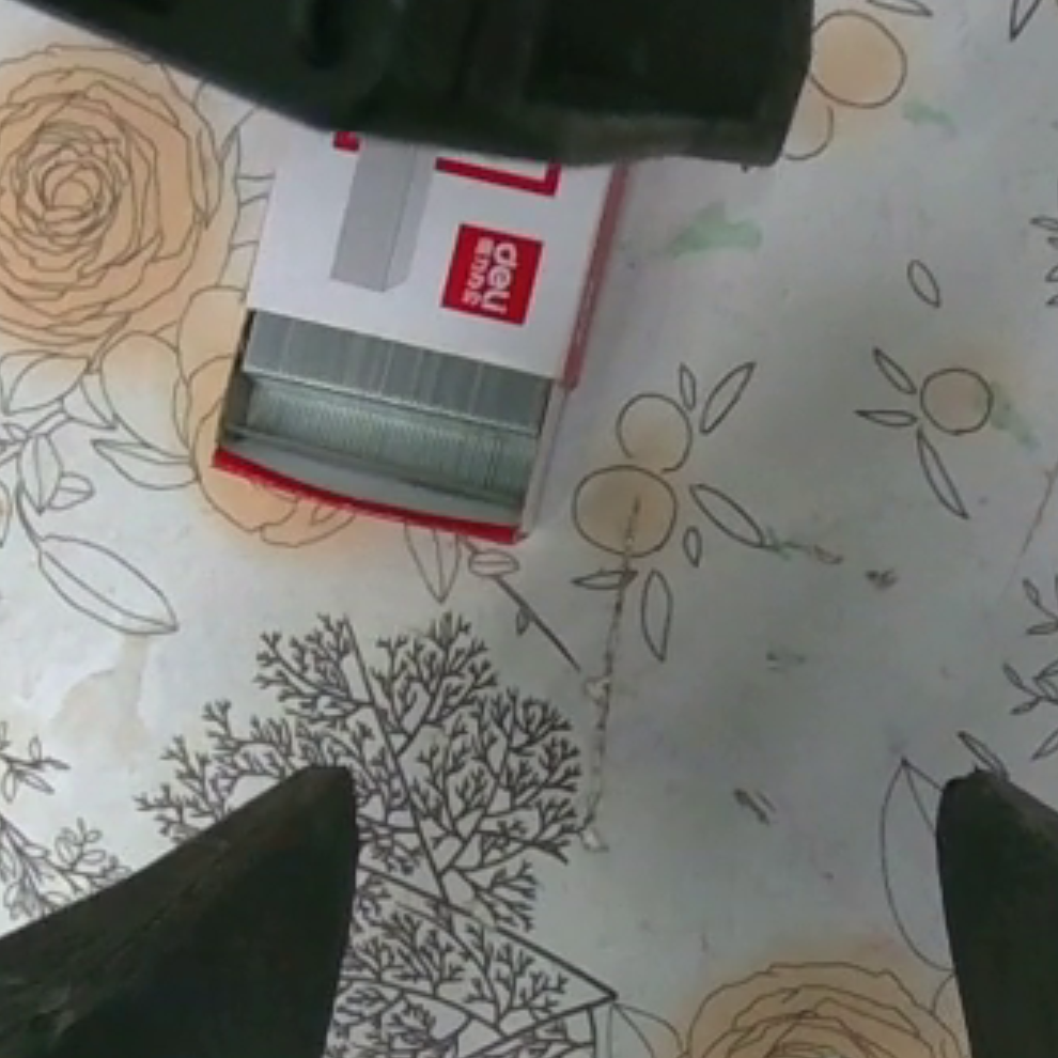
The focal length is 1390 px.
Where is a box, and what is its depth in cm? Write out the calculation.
Position in the image: (424, 280)
Edge pixels: (252, 287), (578, 360)
Span in the image = √((578 - 252)² + (360 - 287)²) = 334 px
Real span ≈ 3.9 cm
Depth = focal length · real span / span in the image = 1390 · 3.9 / 334 = 16.2 cm
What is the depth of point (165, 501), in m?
0.173
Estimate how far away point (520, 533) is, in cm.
16.4
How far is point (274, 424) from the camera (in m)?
0.162
